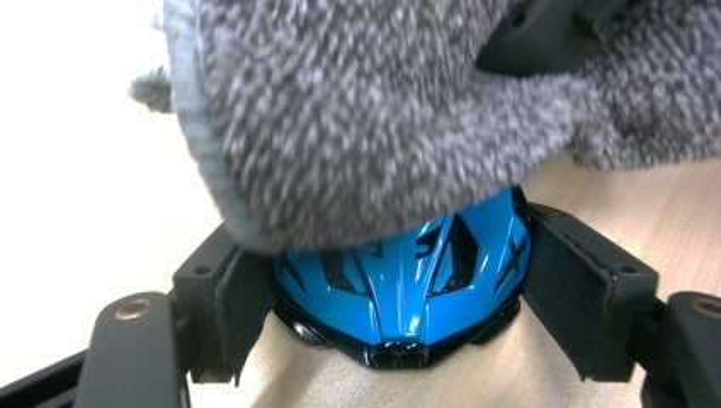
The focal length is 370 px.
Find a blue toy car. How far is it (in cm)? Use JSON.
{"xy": [402, 298], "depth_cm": 7.8}
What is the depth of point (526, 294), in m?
0.086
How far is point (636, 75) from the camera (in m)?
0.077
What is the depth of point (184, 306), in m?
0.064
